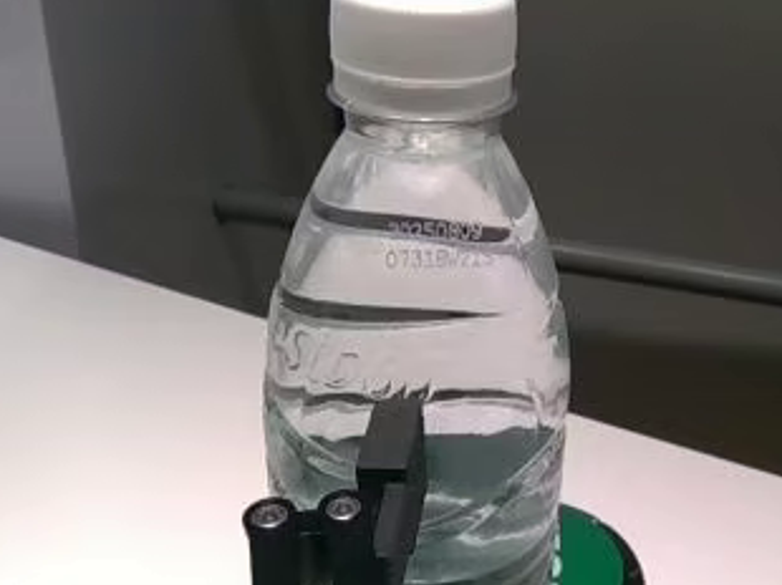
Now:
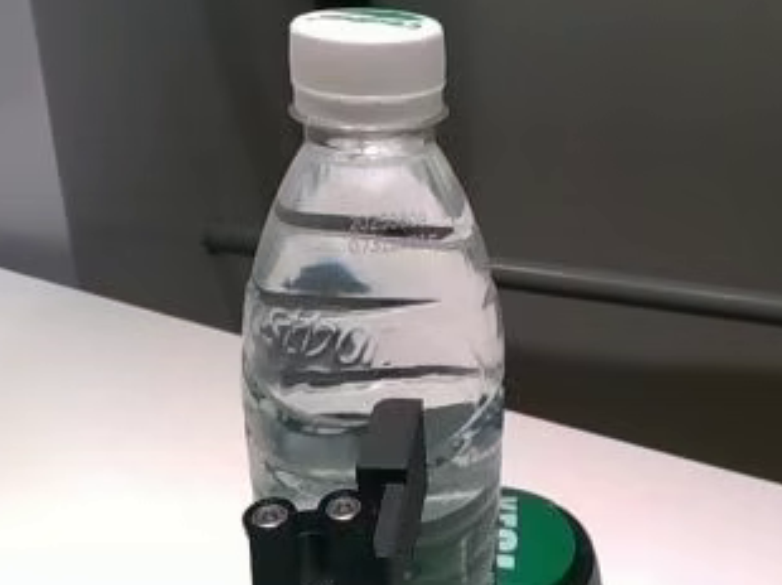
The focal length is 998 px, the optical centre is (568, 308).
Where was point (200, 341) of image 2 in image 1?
[216, 325]
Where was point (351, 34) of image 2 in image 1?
[404, 2]
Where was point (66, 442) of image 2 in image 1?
[69, 427]
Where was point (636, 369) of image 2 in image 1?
[656, 348]
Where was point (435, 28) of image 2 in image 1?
out of view
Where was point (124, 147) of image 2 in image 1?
[132, 110]
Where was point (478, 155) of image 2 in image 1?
hidden
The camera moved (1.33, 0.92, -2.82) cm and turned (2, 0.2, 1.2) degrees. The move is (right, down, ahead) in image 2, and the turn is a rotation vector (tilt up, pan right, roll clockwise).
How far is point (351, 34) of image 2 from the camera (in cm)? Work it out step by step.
In image 1: (404, 2)
Lens distortion: small
Corrected for the turn = (404, 2) rotated by (-2, -0.2, -1.2) degrees = (396, 43)
Shift in x = 396 - 351 = 45 px
Pixels from centre = 396 - 568 = -172 px
Depth = (focal length · move right - pixels from centre · move ahead) / shift = (998 · 1.33 - (-172) · (-2.82)) / 45 = (1327.34 - 485.04) / 45 = 842.3 / 45 = 18.7 cm
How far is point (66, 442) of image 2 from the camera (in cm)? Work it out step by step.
In image 1: (69, 427)
Lens distortion: small
Corrected for the turn = (69, 427) rotated by (-2, -0.2, -1.2) degrees = (65, 473)
Shift in y = 473 - 442 = 31 px
Pixels from centre = 473 - 308 = 165 px
Depth = (focal length · move down - pixels from centre · move ahead) / shift = (998 · 0.92 - 165 · (-2.82)) / 31 = (918.16 - (-465.3)) / 31 = 1383.46 / 31 = 44.6 cm
